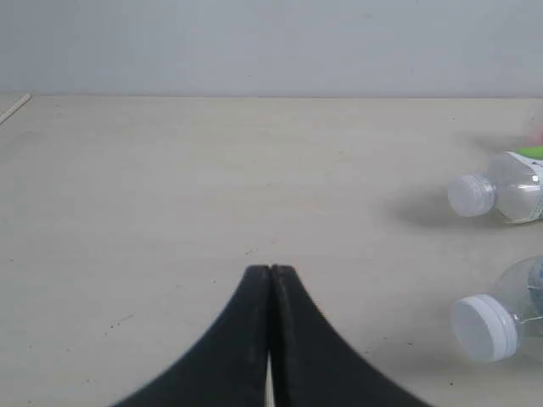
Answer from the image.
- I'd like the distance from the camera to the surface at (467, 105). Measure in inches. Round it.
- Estimated at 25 inches.
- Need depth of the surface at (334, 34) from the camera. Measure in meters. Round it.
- The surface at (334, 34) sits about 0.62 meters away.
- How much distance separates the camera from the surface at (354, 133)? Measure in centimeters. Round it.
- Maybe 57 centimeters.
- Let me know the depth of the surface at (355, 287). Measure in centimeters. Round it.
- About 35 centimeters from the camera.
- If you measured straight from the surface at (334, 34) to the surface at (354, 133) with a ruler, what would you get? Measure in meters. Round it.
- ~0.16 meters
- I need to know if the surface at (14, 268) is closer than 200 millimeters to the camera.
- Nope
